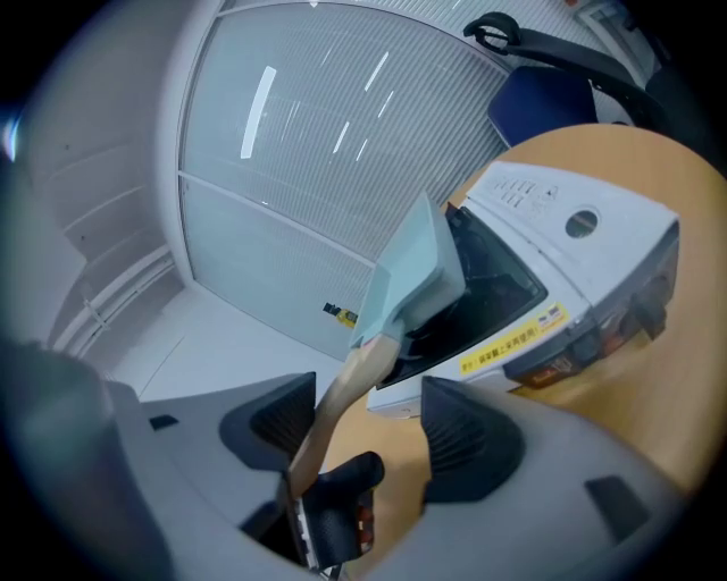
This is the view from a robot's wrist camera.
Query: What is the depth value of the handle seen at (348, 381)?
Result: 4.1 inches
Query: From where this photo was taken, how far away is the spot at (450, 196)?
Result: 25.2 inches
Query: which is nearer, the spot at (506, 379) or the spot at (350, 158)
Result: the spot at (506, 379)
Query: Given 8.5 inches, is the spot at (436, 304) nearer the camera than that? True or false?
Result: true
